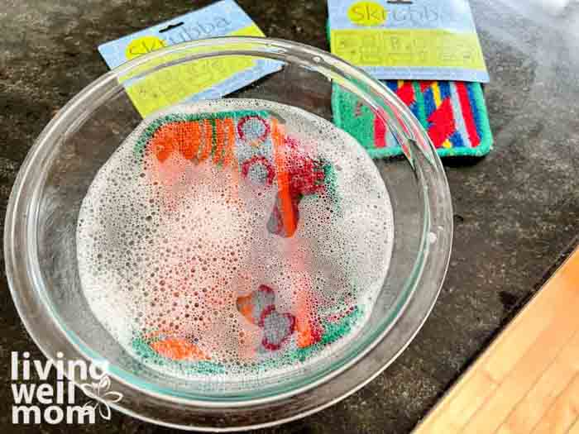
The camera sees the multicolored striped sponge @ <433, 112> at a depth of 56.6 centimetres.
